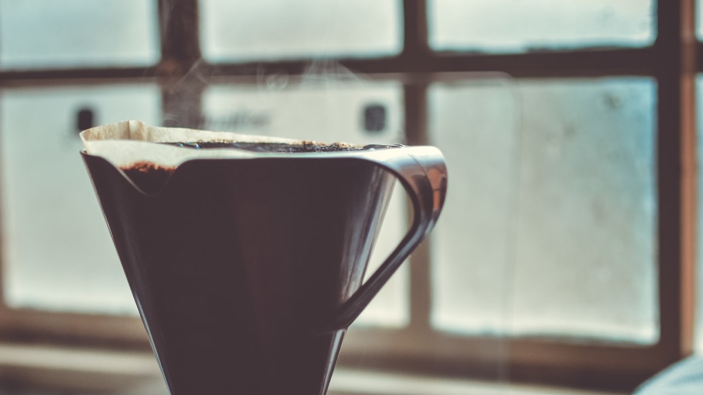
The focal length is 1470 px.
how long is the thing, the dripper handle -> About 8.6 centimetres
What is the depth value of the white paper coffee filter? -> About 64.8 centimetres
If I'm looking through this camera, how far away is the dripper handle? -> About 62.8 centimetres
